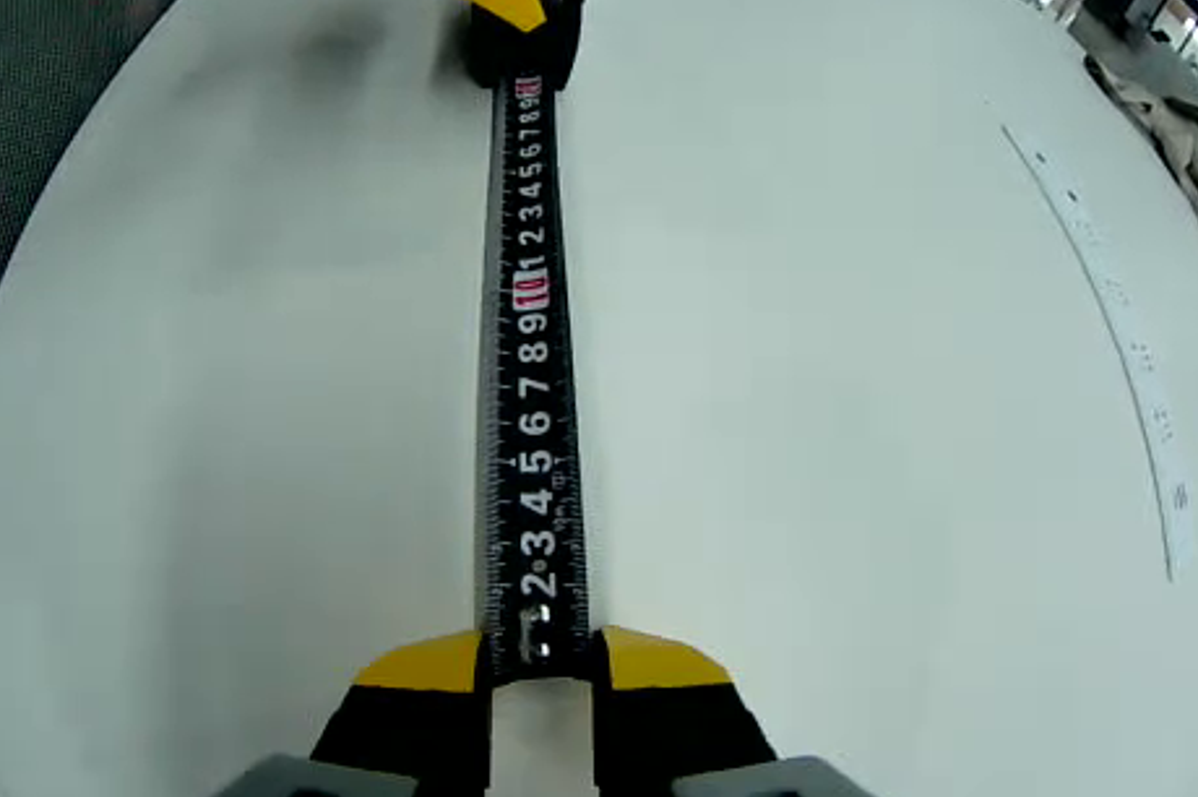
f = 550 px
| the tape measure @ 532,621 span across | 22 millimeters |
